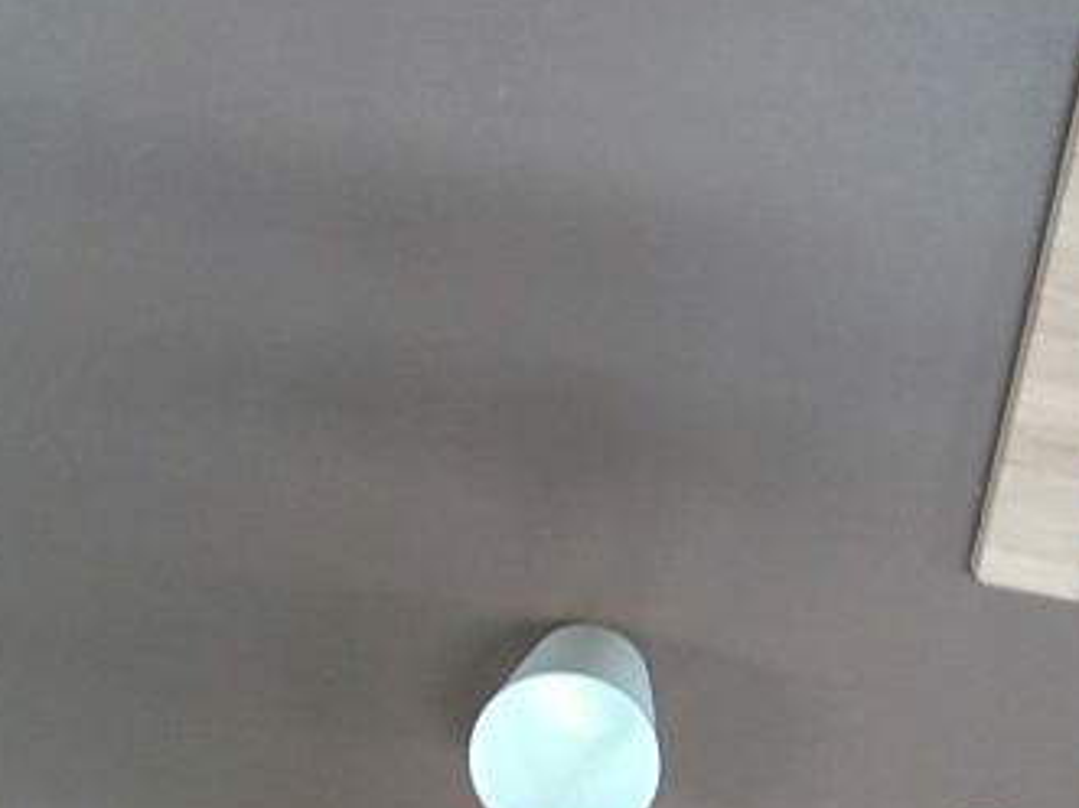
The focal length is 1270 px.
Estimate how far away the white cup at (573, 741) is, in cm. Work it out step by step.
Actual size ~ 7.6 cm
Edges: (506, 682), (648, 806)
Apparent size = sqrt((648 - 506)**2 + (806 - 682)**2) = 189 px
Distance = focal length * actual size / apparent size = 1270 * 7.6 / 189 = 51.1 cm
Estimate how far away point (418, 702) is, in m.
0.592
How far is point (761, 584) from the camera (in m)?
0.571
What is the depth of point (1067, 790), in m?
0.579
